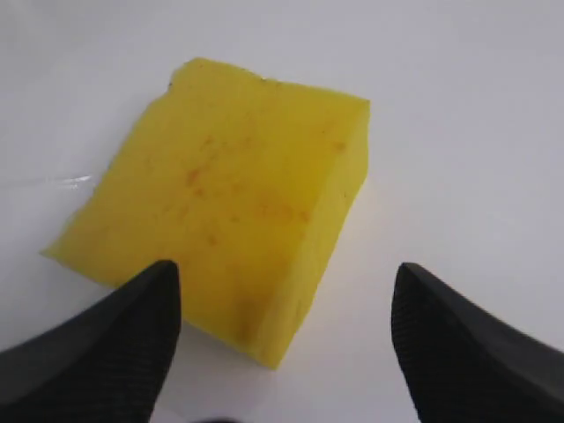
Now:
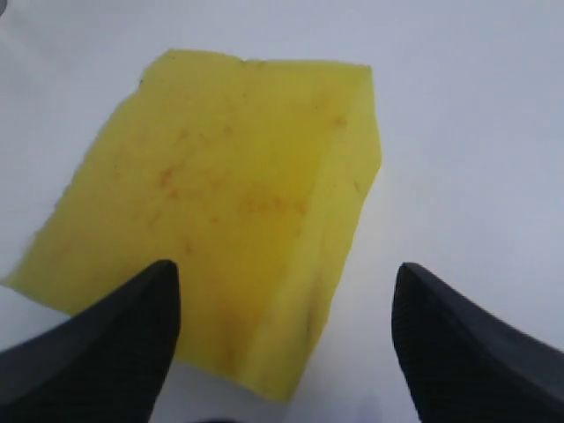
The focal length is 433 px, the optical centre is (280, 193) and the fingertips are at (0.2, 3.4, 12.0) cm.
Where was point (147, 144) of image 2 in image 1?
[176, 147]
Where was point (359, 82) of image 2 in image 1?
[359, 114]
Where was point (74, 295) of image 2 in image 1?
[109, 271]
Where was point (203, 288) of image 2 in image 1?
[222, 274]
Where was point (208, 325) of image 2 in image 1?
[226, 304]
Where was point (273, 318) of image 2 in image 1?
[278, 305]
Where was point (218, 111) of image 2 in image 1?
[239, 124]
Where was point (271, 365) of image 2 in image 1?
[271, 340]
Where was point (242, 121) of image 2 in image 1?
[260, 136]
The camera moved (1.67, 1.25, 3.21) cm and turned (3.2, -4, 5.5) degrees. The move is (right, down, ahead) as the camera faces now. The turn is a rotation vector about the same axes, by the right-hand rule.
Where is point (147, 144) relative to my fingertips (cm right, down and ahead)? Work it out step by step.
In image 1: (176, 147)
Lens distortion: small
Corrected for the turn = (176, 147) rotated by (-3.2, 4, -5.5) degrees = (205, 180)
Disparity in x = 205 - 147 = 58 px
Pixels from centre = 205 - 280 = -75 px
Depth = (focal length * move right - pixels from centre * move ahead) / disparity = (433 * 1.67 - (-75) * 3.21) / 58 = (723.11 - (-240.75)) / 58 = 963.86 / 58 = 16.6 cm
Right of the camera = (x - centre x) * depth / focal length = (147 - 280) * 16.6 / 433 = -5.1 cm
Down from the camera = (y - centre y) * depth / focal length = (144 - 193) * 16.6 / 433 = -1.9 cm
Offset = (right, down, depth) - fingertips = (-5.1, -1.9, 16.6) - (0.2, 3.4, 12.0) = (-5.3, -5.3, 4.6) cm
Would the fingertips close on that exact spot? no
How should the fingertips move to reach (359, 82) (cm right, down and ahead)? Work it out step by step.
In image 1: (359, 114)
Lens distortion: small
Corrected for the turn = (359, 114) rotated by (-3.2, 4, -5.5) degrees = (383, 129)
Disparity in y = 129 - 82 = 47 px
Pixels from centre = 129 - 193 = -64 px
Depth = (focal length * move down - pixels from centre * move ahead) / disparity = (433 * 1.25 - (-64) * 3.21) / 47 = (541.25 - (-205.44)) / 47 = 746.69 / 47 = 15.9 cm
Right of the camera = (x - centre x) * depth / focal length = (359 - 280) * 15.9 / 433 = 2.9 cm
Down from the camera = (y - centre y) * depth / focal length = (82 - 193) * 15.9 / 433 = -4.1 cm
Offset = (right, down, depth) - fingertips = (2.9, -4.1, 15.9) - (0.2, 3.4, 12.0) = (2.7, -7.5, 3.9) cm
Would the fingertips close on that exact spot? no
